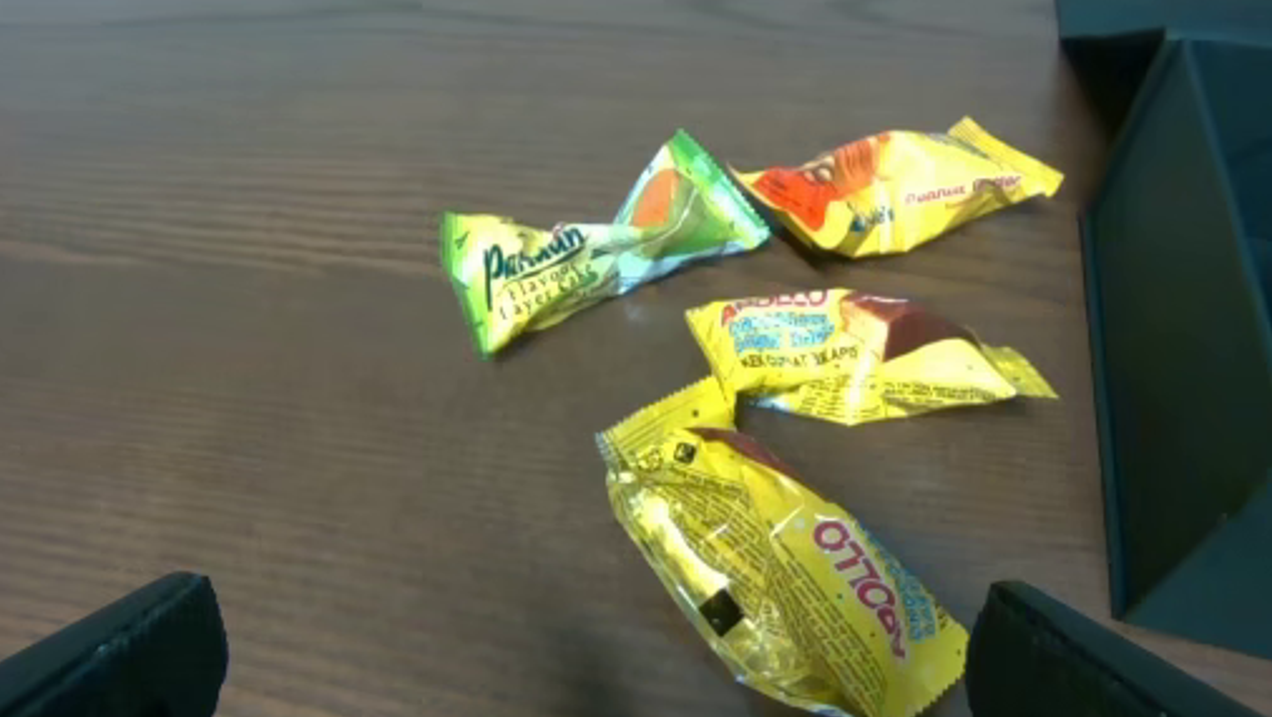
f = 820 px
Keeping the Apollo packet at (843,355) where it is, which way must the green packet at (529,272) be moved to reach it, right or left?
Right.
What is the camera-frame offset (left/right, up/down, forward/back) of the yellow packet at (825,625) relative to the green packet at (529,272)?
Right 0.079 metres, down 0.093 metres, back 0.094 metres.
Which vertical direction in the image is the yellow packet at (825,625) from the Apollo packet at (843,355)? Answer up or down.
Down.
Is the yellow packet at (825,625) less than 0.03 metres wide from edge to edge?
No.
